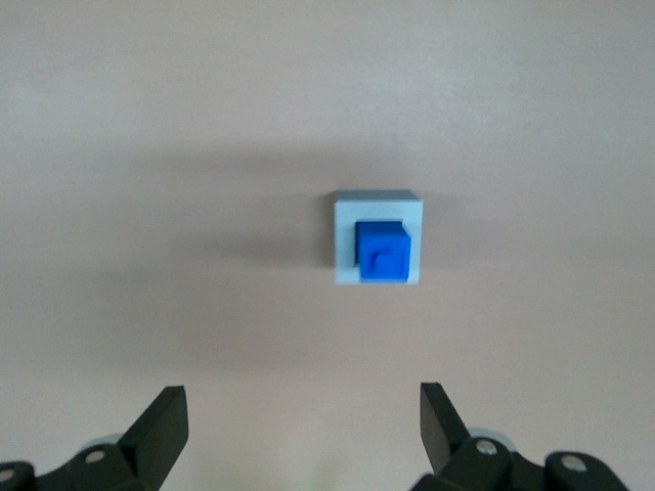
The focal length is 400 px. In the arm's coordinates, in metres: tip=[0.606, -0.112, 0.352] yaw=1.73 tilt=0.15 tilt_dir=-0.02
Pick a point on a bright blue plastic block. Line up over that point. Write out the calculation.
Bright blue plastic block: at (383, 246)
Where the gripper would land: (332, 210)
Gap right in the picture: about 0.053 m
Gap up in the picture: about -0.013 m
Picture right, in the arm's axes = (cos(yaw), sin(yaw)) = (cos(1.73), sin(1.73)) = (-0.159, 0.987)
Picture up, in the arm's axes = (-sin(yaw), cos(yaw)) = (-0.987, -0.159)
Move = gap right * picture right + gap up * picture up = 0.053 * (-0.159, 0.987) + (-0.013) * (-0.987, -0.159) = (0.004, 0.054) m
Target = tip + move = (0.606, -0.112) + (0.004, 0.054) = (0.610, -0.058) m
Distance to move = sqrt(0.004^2 + 0.054^2) = 0.054 m
Lined up already (within 0.02 m)? 0.054 >= 0.02, so no
